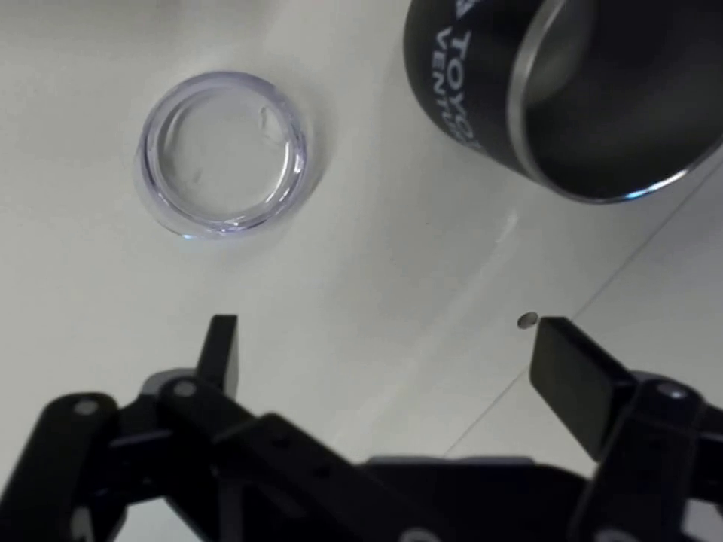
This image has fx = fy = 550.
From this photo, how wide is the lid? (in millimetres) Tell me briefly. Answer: The width across the lid works out to 80 millimeters.
